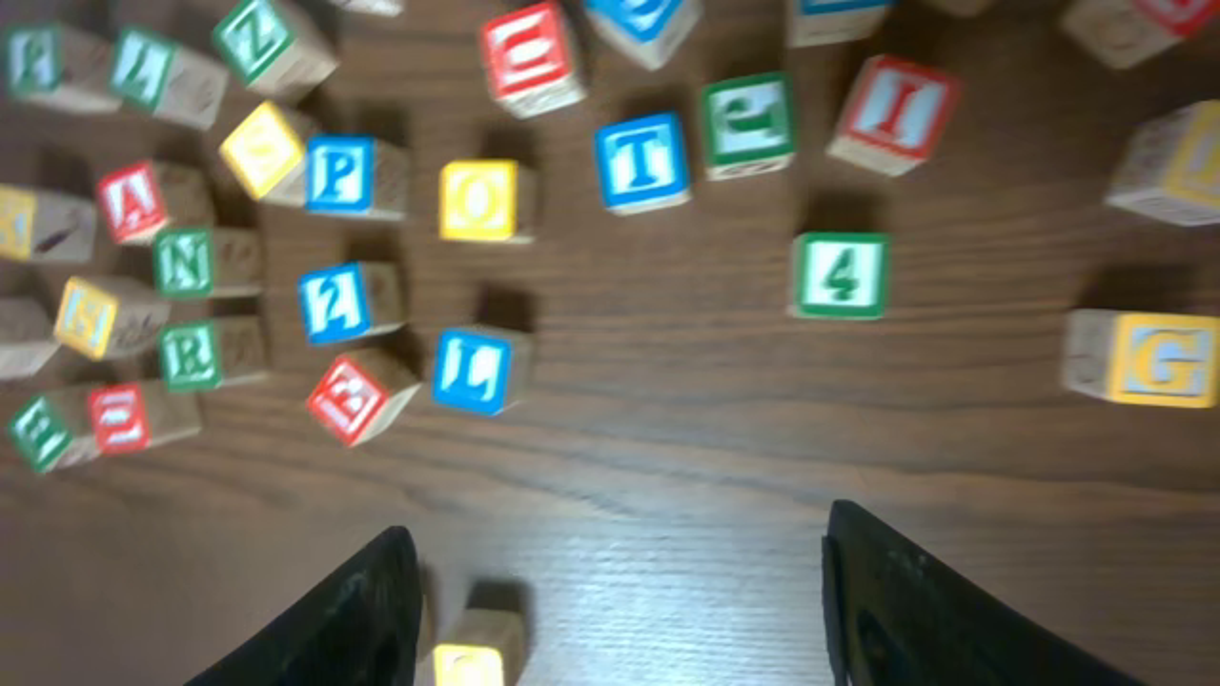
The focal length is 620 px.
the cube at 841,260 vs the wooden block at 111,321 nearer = the cube
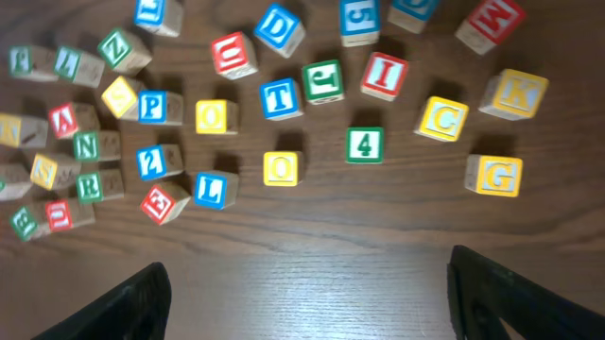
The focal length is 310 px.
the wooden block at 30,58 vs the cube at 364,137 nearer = the cube
